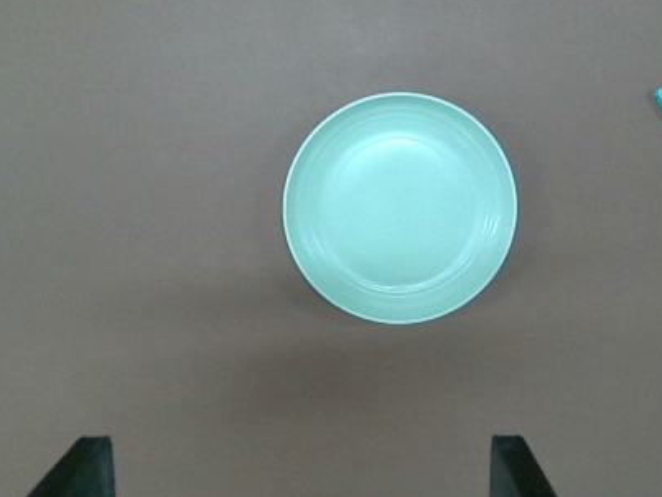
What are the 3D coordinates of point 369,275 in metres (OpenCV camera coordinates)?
(0.034, 0.023, 0.567)

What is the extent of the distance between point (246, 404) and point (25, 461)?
0.709 feet

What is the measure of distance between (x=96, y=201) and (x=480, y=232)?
13.37 inches

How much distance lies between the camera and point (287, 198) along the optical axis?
53.8 centimetres

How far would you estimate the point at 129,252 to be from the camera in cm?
57.6

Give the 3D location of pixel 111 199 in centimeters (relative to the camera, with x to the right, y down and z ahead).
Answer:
(-19.5, -4.4, 56.8)

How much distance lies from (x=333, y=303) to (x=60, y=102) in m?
0.296

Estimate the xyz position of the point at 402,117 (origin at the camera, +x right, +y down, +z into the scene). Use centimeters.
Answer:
(6.1, -11.2, 53.9)

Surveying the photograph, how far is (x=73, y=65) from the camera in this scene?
0.548 metres

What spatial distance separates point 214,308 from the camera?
58.3 centimetres

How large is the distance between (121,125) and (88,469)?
0.463m

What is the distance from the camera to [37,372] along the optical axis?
597 millimetres

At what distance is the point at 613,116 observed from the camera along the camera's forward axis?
54.4cm

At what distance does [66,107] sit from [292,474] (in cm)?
39.0

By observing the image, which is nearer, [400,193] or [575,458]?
[400,193]

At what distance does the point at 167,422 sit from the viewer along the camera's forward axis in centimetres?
60.3

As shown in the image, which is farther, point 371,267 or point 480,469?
point 480,469

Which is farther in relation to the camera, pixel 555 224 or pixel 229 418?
pixel 229 418

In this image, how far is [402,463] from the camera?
0.604 metres

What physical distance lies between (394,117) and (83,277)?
0.312m

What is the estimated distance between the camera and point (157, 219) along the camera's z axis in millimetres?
570
